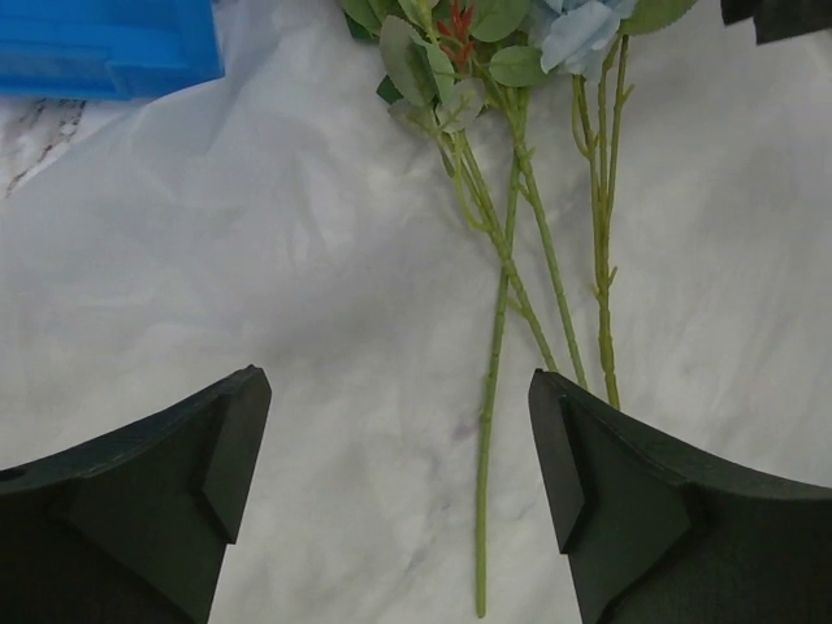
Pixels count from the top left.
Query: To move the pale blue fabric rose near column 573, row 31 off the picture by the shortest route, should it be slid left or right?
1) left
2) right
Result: 2) right
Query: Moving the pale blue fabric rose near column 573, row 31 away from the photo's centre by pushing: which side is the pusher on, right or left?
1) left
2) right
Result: 1) left
